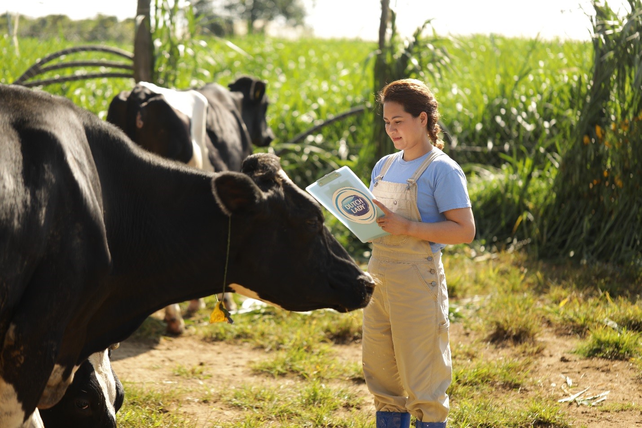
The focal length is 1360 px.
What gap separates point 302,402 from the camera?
7797 millimetres

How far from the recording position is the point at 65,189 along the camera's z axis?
179 inches

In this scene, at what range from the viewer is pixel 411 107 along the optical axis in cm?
601

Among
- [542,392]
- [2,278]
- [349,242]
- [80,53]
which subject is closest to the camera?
[2,278]

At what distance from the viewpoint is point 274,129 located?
65.3 ft

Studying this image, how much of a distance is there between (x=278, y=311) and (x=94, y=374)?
17.3 ft

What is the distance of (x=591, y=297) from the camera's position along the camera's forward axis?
11.2m

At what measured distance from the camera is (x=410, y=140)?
612 centimetres

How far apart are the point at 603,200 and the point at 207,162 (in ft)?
14.1

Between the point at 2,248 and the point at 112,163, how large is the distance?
115cm

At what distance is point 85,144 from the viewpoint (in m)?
5.06

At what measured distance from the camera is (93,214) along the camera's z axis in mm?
4680

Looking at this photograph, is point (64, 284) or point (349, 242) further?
point (349, 242)

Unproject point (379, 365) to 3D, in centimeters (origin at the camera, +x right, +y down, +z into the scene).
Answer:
(28, 73, 657)

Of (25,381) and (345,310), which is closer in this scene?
(25,381)

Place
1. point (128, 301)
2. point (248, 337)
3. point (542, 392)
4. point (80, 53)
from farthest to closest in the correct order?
point (80, 53), point (248, 337), point (542, 392), point (128, 301)

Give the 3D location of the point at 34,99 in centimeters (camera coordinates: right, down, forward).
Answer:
(-104, -41, 493)

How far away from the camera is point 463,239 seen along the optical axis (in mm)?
5977

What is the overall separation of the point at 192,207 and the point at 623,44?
8075 millimetres

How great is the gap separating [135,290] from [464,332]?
17.3 feet

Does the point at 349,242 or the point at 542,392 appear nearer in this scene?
the point at 542,392

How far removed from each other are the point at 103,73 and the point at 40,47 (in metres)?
1.67

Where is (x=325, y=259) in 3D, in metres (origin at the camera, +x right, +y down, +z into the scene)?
(0.02, 0.19, 5.72)
